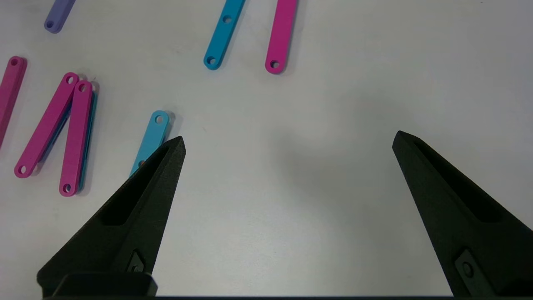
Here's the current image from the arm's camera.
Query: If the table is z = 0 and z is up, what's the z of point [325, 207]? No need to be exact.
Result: Around 0 centimetres
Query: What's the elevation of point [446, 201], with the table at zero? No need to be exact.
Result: Around 18 centimetres
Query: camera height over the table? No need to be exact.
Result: Around 27 centimetres
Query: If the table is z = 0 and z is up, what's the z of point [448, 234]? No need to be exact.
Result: Around 17 centimetres
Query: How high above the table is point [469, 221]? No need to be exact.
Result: Around 19 centimetres
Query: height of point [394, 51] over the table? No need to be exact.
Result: Around 0 centimetres
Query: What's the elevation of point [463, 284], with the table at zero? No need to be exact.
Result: Around 18 centimetres
